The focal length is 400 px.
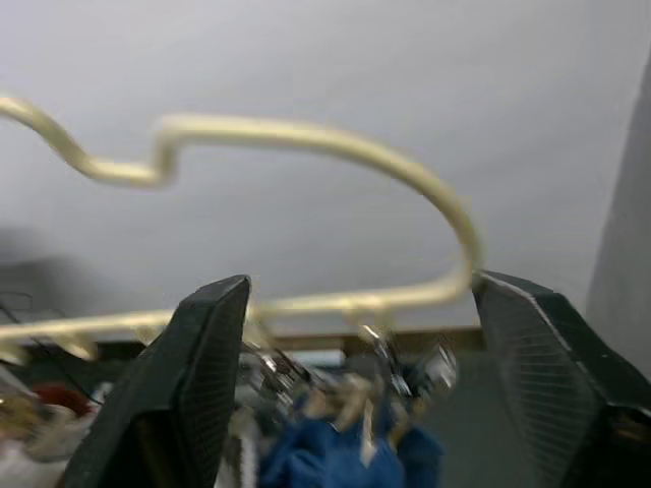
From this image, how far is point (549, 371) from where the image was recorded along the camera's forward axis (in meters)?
0.070

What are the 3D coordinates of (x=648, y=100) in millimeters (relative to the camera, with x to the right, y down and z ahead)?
(549, -242, 664)

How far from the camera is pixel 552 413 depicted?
0.070 metres

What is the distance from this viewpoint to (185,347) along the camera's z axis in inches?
2.68

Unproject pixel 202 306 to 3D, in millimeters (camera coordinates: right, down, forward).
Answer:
(-25, 13, 79)

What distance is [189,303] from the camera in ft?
0.270

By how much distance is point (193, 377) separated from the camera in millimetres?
65

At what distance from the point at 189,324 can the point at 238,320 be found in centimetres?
2.1

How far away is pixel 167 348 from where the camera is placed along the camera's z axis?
0.225 feet

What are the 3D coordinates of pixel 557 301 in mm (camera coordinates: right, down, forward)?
(45, 12, 76)

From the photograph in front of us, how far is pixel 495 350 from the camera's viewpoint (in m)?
0.095

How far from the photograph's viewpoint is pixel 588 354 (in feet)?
0.214

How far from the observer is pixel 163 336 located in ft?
0.238
